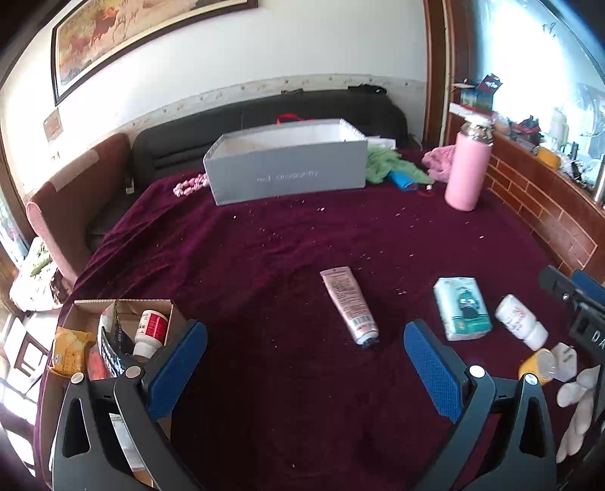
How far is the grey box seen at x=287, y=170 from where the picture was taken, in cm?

~37.9 centimeters

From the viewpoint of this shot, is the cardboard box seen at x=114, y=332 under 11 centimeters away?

no

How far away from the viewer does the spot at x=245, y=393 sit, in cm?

~17.9 centimeters

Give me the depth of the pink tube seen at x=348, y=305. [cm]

~23.1 centimeters

